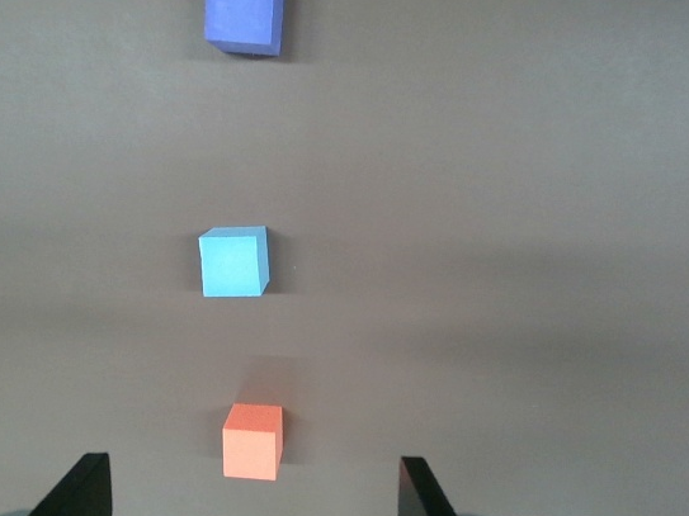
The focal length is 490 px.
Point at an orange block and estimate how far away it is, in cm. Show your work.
Position in the image: (254, 426)
Edge pixels: (253, 405), (253, 478)
Size in pixels = 478 − 405 = 73 px
Physical size ≈ 8.4 cm
Distance from the camera = focal length × physical size / size in pixels = 490 × 8.4 / 73 = 56.4 cm
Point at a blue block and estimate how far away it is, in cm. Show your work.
Position in the image: (242, 10)
Edge pixels: (206, 16), (282, 19)
Size in pixels = √((282 − 206)² + (19 − 16)²) = 76 px
Physical size ≈ 6.9 cm
Distance from the camera = focal length × physical size / size in pixels = 490 × 6.9 / 76 = 44.5 cm
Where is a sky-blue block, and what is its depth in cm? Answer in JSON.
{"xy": [234, 255], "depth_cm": 48.8}
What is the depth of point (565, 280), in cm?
52.1
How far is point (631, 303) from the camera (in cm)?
52.1
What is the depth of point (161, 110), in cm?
51.2
